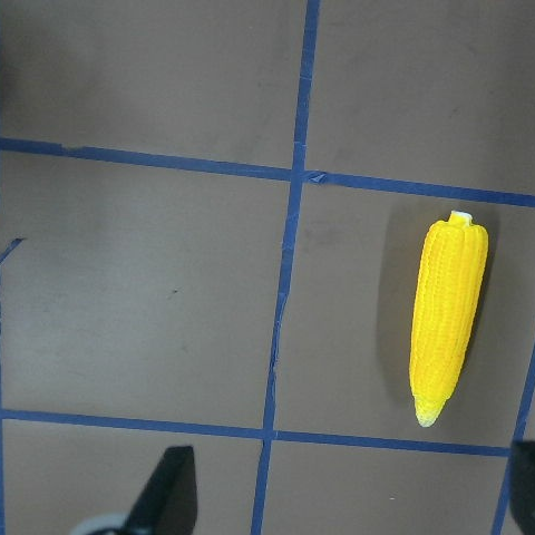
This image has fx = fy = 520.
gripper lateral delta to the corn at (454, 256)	10 cm to the right.
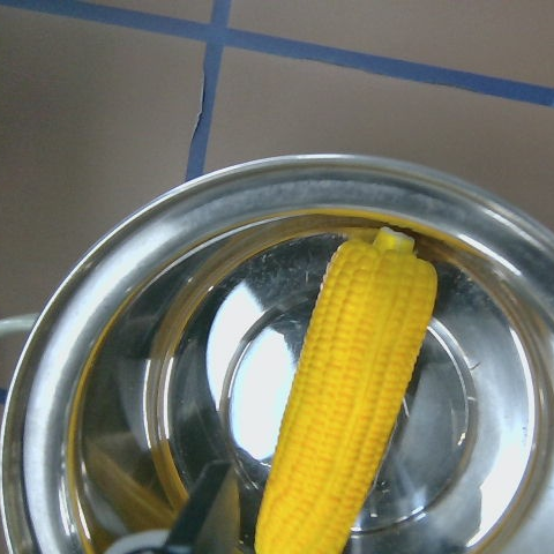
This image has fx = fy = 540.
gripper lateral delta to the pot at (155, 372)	11 cm to the left.
